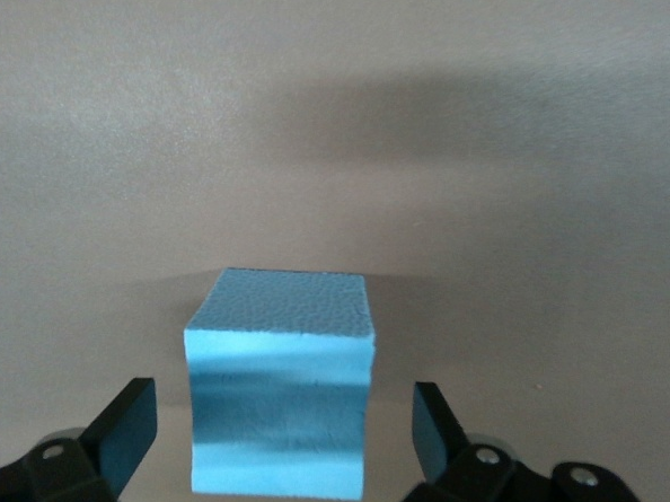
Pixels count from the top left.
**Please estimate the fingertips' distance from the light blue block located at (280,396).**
3.7 centimeters

